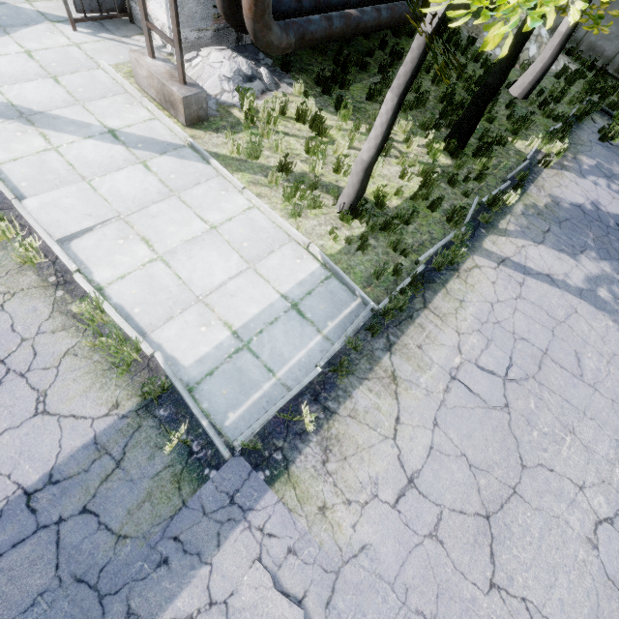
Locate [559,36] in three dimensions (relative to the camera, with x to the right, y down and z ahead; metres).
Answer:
(7.90, -8.64, 9.78)

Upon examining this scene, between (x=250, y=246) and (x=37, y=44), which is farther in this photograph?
(x=37, y=44)

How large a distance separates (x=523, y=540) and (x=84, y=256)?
7.23 meters

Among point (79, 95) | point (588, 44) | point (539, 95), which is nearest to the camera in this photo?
point (79, 95)

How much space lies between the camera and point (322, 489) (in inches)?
150

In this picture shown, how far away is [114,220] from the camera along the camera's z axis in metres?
5.02

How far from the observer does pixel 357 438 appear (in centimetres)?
419

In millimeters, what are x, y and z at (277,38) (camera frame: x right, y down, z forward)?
(-708, -5930, 6766)

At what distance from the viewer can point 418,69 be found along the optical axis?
4238 millimetres

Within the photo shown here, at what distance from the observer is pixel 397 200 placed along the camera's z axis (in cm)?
683

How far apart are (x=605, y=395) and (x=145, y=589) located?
739 cm

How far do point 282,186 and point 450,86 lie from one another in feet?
25.1

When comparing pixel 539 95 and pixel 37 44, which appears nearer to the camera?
pixel 37 44

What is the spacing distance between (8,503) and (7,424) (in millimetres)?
817

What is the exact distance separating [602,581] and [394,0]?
49.0 feet

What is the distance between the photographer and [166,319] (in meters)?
4.41

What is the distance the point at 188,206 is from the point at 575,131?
44.1ft

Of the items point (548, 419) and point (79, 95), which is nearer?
point (548, 419)

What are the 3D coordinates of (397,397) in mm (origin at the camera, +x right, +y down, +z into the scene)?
(1301, 1316, 4602)

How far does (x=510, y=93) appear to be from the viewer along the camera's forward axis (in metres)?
11.2

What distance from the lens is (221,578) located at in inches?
127

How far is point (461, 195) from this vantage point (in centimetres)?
746

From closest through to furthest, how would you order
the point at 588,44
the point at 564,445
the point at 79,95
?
the point at 564,445 → the point at 79,95 → the point at 588,44
